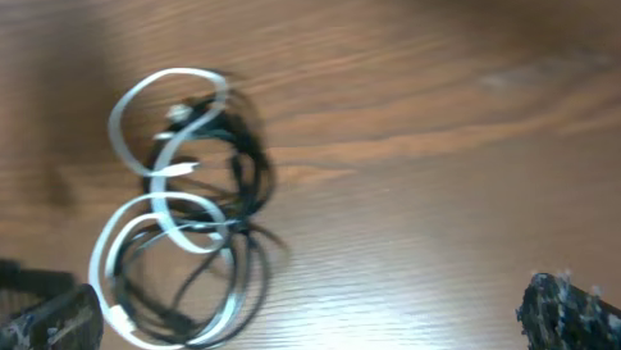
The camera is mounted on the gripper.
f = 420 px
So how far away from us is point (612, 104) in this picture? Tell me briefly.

Along the camera's viewing axis, point (612, 104) is 10.9 in out.

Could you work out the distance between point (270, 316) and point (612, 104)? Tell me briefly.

Straight-line distance, point (270, 316) to point (612, 104): 11.3 in.

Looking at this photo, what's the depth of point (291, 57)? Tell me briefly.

The photo places point (291, 57) at a depth of 13.0 in.

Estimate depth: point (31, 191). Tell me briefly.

In camera coordinates, point (31, 191) has a depth of 15.2 in.

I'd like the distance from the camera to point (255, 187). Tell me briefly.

Looking through the camera, point (255, 187) is about 13.2 in away.

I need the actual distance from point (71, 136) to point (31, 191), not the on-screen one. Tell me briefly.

Point (71, 136) and point (31, 191) are 2.7 in apart.

